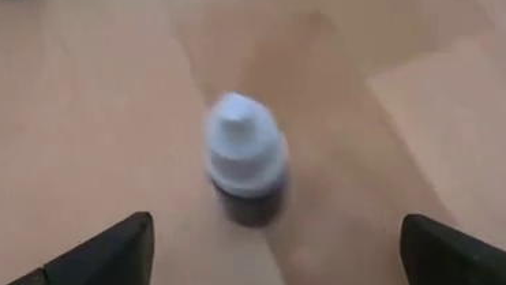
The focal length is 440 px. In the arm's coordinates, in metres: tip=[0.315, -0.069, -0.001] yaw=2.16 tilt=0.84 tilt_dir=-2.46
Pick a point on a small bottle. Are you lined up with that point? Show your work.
Small bottle: at (247, 145)
Where the gripper would land, going straight down: (274, 252)
Error right in the image ≈ -0.004 m
Error up in the image ≈ 0.008 m
Image right, in the arm's axes = (cos(yaw), sin(yaw)) = (cos(2.16), sin(2.16)) = (-0.556, 0.831)
Image up, in the arm's axes = (-sin(yaw), cos(yaw)) = (-0.831, -0.556)
Move = error right × image right + error up × image up = -0.004 × (-0.556, 0.831) + 0.008 × (-0.831, -0.556) = (-0.004, -0.008) m
New position = tip + move = (0.315, -0.069) + (-0.004, -0.008) = (0.311, -0.077) m
Length of the move = √((-0.004)² + (-0.008)²) = 0.009 m
Lined up (within 0.02 m)? 0.009 < 0.02, so yes
